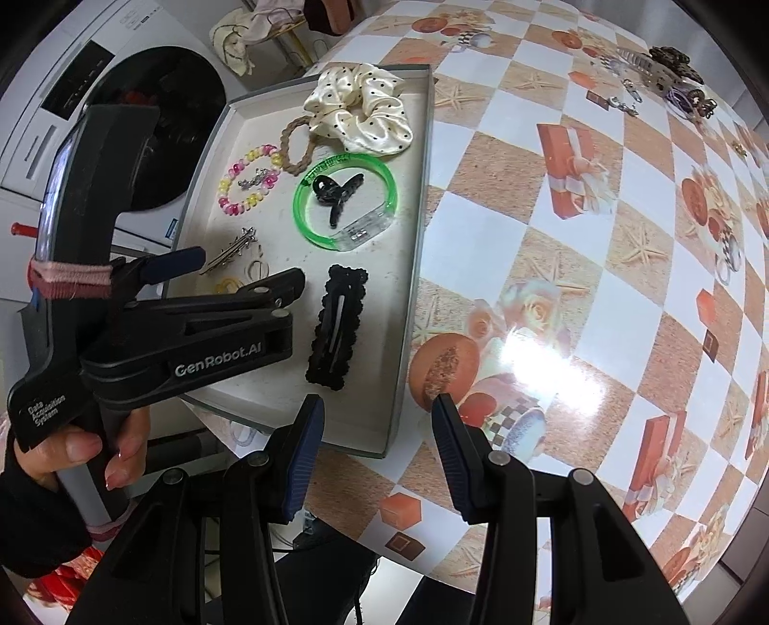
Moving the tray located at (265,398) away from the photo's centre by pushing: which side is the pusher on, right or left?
right

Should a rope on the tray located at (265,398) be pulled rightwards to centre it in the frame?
yes

